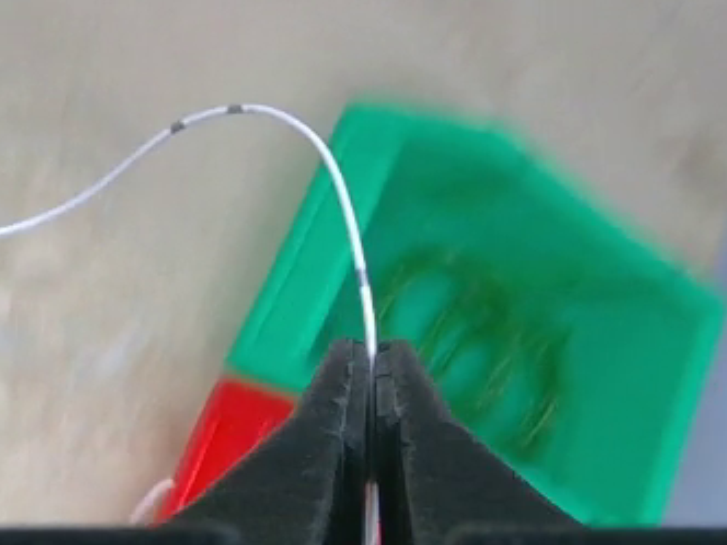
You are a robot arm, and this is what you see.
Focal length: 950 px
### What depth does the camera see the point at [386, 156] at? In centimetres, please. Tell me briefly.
Depth: 37.0 cm.

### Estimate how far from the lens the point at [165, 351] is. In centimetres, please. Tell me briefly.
Roughly 36.8 cm from the viewpoint.

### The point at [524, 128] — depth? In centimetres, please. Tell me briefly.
Depth: 46.7 cm.

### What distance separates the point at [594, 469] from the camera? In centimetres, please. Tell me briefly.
I'd estimate 41.2 cm.

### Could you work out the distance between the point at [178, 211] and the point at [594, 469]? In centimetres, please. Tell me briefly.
I get 20.8 cm.

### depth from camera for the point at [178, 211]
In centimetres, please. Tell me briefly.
Approximately 37.4 cm.

